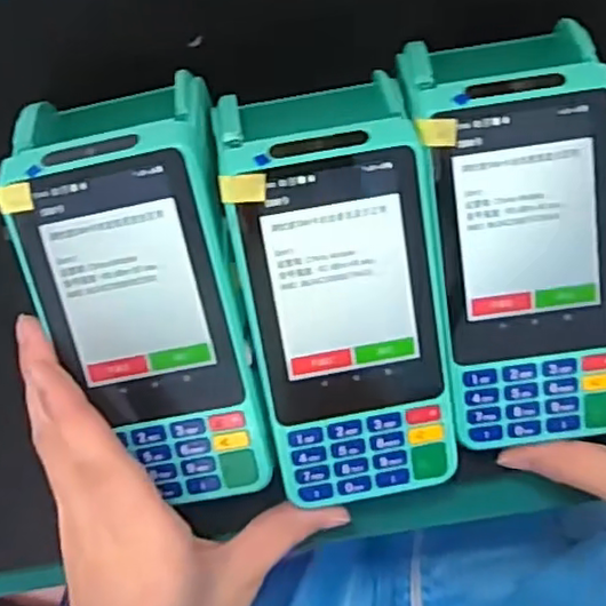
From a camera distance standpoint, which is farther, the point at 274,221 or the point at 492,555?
the point at 492,555

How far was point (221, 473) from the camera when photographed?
11.67 inches

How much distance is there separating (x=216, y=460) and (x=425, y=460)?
85 mm

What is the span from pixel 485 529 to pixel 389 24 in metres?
0.327

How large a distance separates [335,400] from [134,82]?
0.169 meters

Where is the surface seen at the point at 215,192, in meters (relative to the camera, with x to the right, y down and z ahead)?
(-0.032, -0.041, 0.269)

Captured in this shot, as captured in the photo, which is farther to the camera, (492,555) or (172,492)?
(492,555)

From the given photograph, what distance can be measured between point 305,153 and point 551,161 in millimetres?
93

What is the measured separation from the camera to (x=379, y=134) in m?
0.268

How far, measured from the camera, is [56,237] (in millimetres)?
275

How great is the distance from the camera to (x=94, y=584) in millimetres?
278

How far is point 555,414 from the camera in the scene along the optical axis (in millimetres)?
301

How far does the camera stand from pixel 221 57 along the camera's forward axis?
0.347 m

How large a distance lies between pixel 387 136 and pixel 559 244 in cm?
8.1

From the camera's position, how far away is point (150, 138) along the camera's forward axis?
0.864 ft

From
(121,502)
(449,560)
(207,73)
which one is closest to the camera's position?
(121,502)

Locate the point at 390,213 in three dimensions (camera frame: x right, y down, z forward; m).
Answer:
(0.033, -0.034, 0.274)

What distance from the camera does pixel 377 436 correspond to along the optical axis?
0.296 metres

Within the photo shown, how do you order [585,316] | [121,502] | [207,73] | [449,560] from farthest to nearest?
[449,560], [207,73], [585,316], [121,502]

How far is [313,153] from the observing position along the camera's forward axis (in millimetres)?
266

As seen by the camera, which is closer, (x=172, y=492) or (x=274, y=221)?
(x=274, y=221)

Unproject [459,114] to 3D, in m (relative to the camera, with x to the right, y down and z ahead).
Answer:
(0.058, -0.070, 0.270)

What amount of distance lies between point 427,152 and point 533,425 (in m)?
0.122
